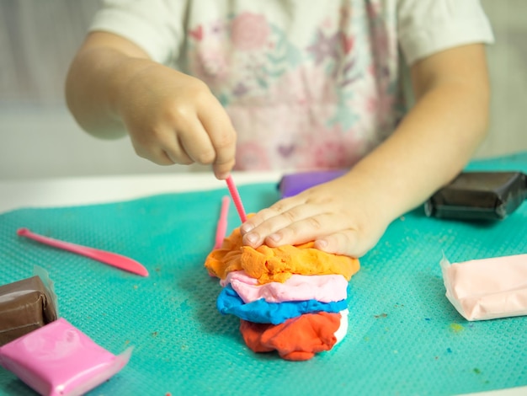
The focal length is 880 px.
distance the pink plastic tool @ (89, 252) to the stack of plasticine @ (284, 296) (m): 0.17
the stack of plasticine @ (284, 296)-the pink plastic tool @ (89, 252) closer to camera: stack of plasticine
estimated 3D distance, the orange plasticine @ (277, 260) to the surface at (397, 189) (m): 0.14
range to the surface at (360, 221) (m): 0.58
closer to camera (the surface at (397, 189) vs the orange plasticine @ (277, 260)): orange plasticine @ (277, 260)
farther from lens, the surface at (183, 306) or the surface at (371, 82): surface at (371, 82)
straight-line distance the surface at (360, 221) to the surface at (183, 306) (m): 0.13
